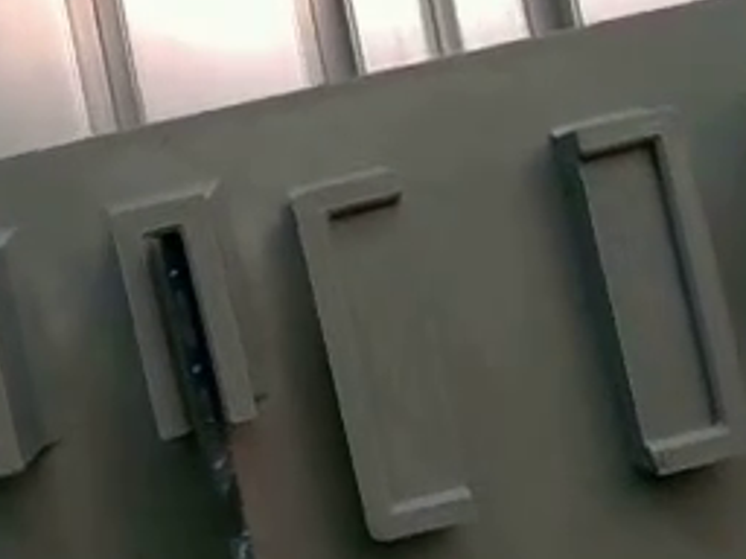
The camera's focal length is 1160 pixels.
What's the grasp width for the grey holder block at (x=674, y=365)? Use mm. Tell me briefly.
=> That'd be about 19 mm.
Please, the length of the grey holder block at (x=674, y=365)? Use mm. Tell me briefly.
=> Roughly 58 mm.
